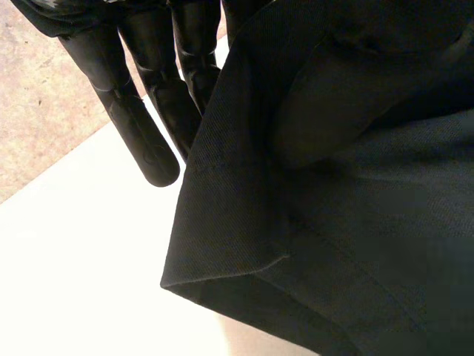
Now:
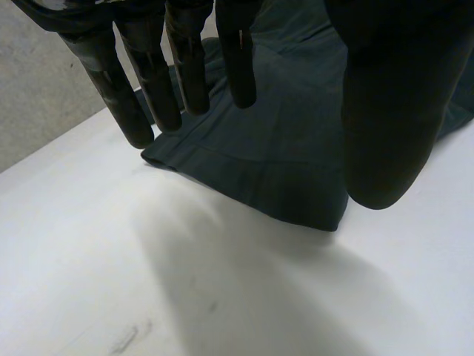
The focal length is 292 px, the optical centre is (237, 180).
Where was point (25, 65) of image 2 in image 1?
out of view
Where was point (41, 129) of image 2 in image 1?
[13, 174]
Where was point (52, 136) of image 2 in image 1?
[27, 180]
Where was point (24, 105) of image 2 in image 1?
out of view
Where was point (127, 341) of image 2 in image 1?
out of view
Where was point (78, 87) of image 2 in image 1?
[49, 125]
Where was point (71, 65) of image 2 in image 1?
[39, 102]
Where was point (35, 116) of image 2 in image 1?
[4, 161]
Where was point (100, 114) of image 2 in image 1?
[77, 152]
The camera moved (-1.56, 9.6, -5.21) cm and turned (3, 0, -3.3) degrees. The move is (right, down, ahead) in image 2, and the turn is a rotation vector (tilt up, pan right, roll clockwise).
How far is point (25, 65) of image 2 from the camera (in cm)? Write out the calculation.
In image 1: out of view, so can't triangulate
Depth ≈ 53.9 cm
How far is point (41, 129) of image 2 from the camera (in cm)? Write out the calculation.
In image 1: (13, 174)
Lens distortion: small
Without the rotation = (13, 174) rotated by (-3, 0, 3.3) degrees = (13, 176)
Parallax in y = 176 - 129 = 47 px
Pixels from centre = 176 - 180 = -4 px
Depth = (focal length * move down - pixels from centre * move ahead) / parallax = (292 * 9.6 - (-4) * (-5.21)) / 47 = (2803.2 - 20.84) / 47 = 2782.36 / 47 = 59.2 cm
